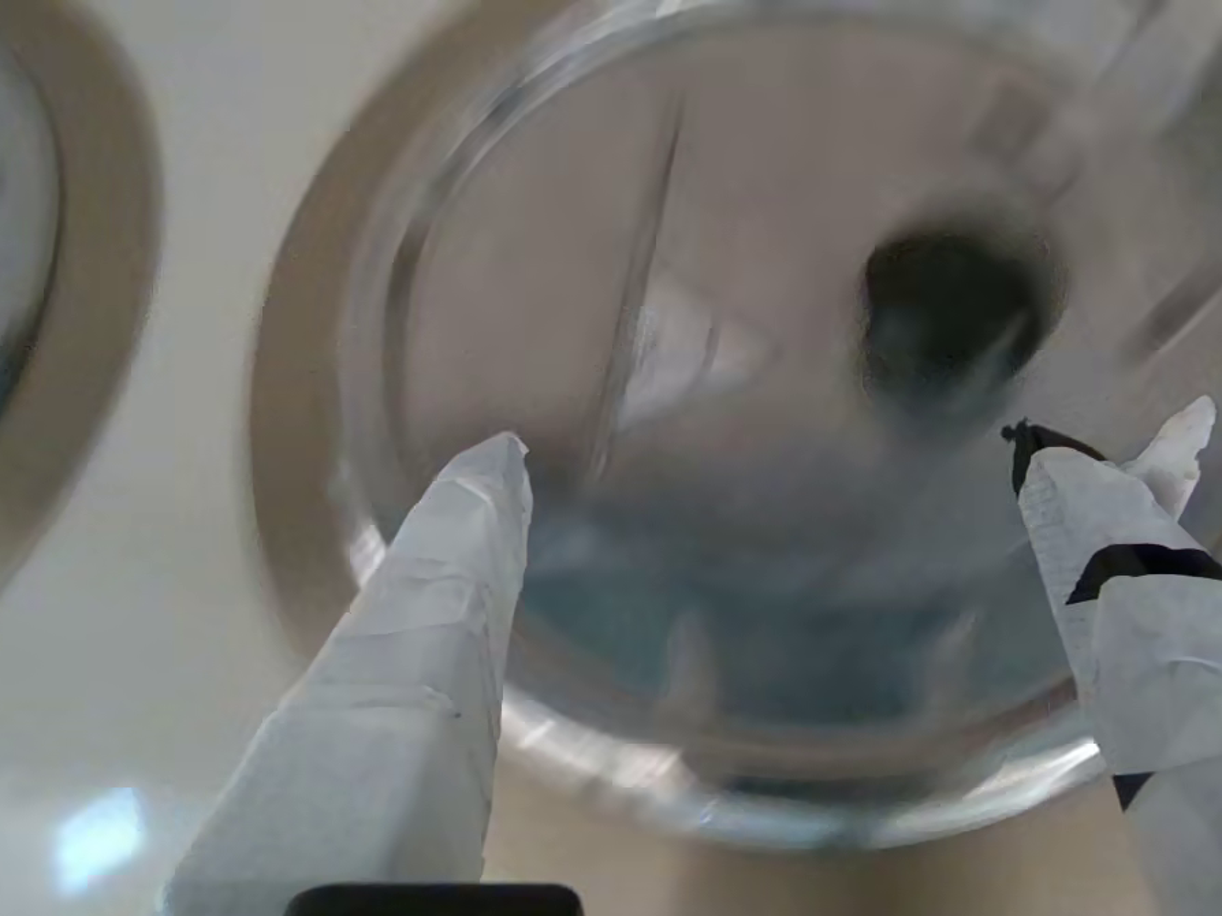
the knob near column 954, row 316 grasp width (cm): 4.5
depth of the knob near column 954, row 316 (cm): 22.5
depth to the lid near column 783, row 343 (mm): 229
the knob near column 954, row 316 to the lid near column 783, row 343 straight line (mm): 44
